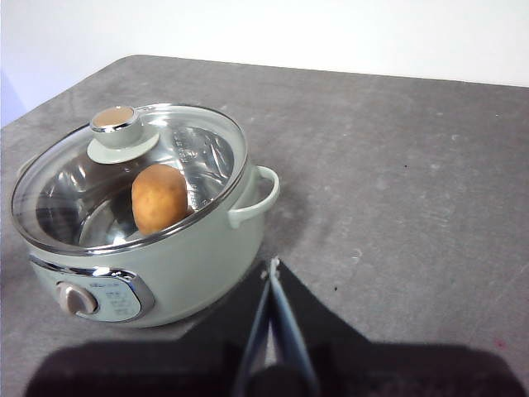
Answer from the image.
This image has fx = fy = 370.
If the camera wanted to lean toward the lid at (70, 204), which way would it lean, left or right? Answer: Left
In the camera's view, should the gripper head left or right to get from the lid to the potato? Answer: Right
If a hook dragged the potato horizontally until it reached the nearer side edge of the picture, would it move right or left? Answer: Left
